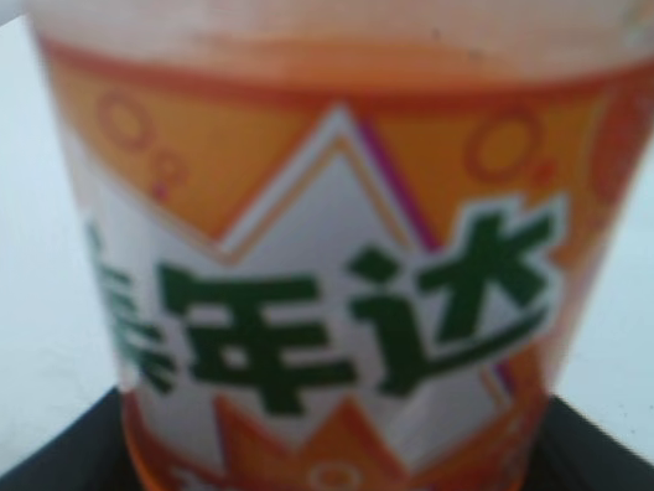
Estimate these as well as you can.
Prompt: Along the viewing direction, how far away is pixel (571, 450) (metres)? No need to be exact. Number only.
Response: 0.08

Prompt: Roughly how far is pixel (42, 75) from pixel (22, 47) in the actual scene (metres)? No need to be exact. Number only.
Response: 0.05

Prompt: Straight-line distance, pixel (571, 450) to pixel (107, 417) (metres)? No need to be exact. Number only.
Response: 0.06

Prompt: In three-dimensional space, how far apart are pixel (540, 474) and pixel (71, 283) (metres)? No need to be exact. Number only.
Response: 0.20

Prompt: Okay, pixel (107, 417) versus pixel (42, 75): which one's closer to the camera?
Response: pixel (107, 417)

